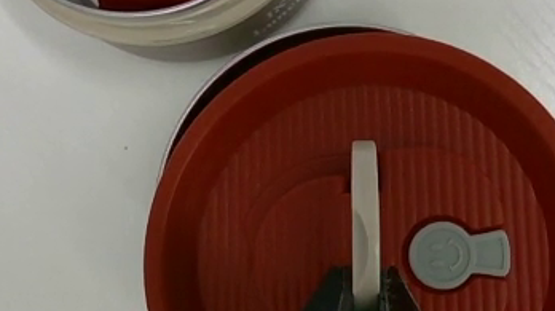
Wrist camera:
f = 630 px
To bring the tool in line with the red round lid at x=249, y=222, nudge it left.
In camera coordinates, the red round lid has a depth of 15.9 cm.
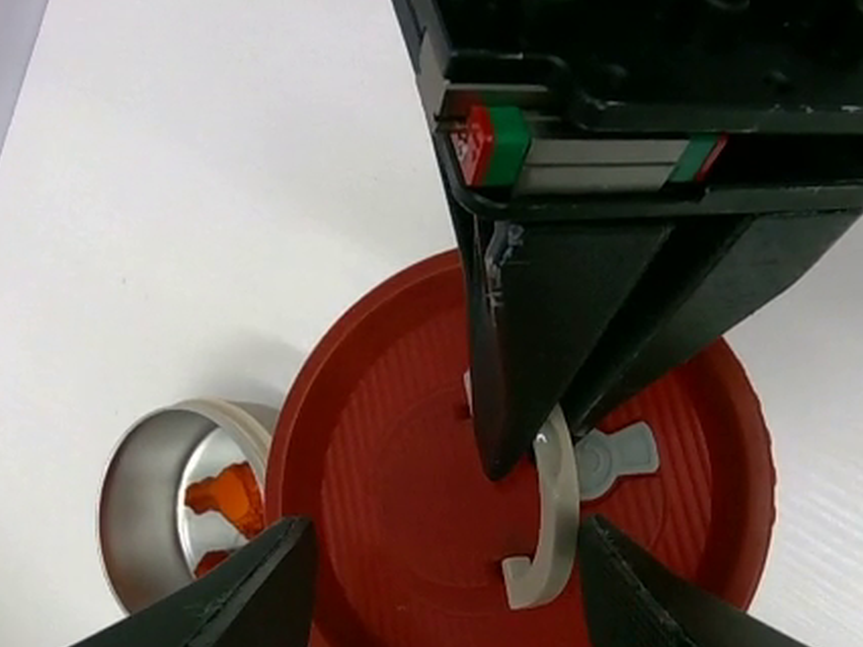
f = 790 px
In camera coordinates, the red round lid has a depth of 17.1 cm.
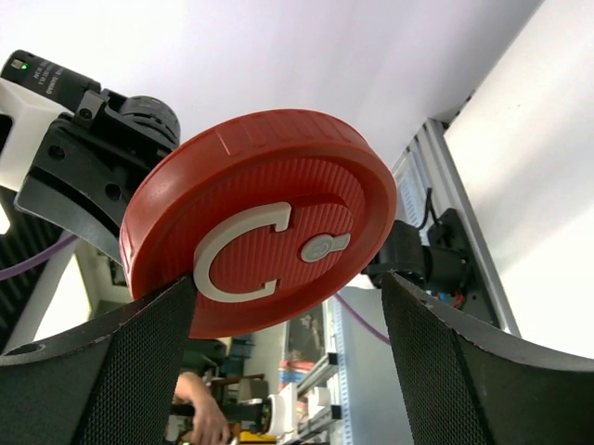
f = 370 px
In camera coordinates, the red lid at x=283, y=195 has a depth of 13.1 cm.
